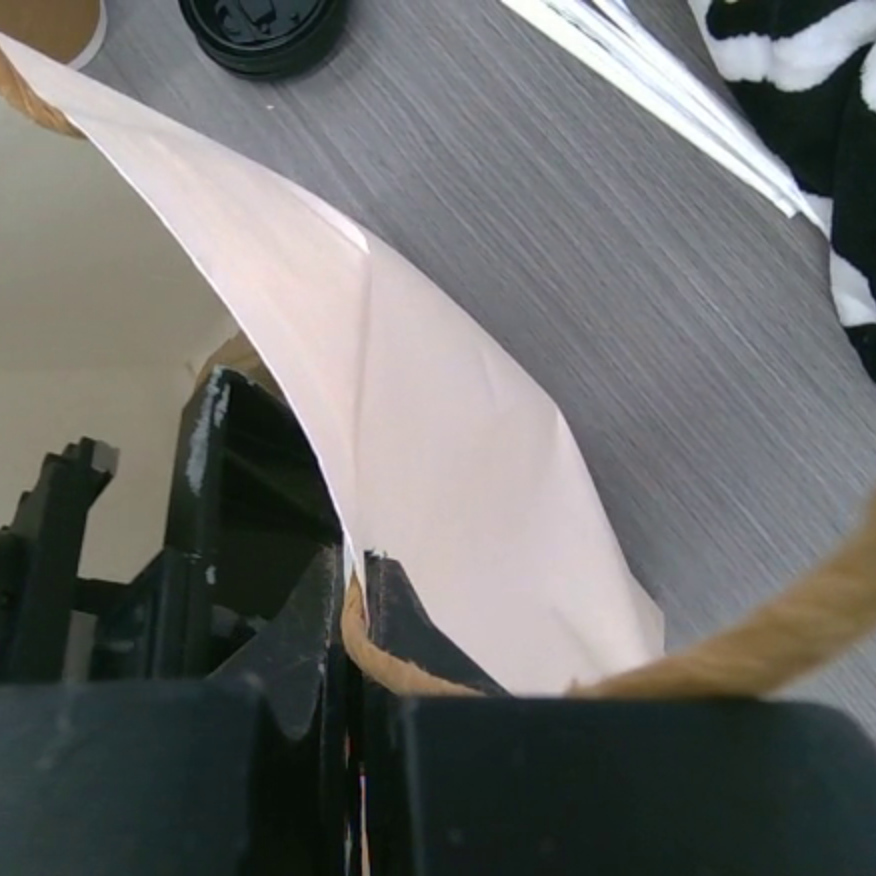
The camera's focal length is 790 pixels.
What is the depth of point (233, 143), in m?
0.447
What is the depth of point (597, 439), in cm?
39.5
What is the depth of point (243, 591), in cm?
17.1
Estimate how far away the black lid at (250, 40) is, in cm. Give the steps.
Physical size: about 7.4 cm
Edges: (199, 40), (337, 40)
Size in the image = 337 - 199 = 138 px
Depth = focal length * physical size / size in the image = 790 * 7.4 / 138 = 42.4 cm
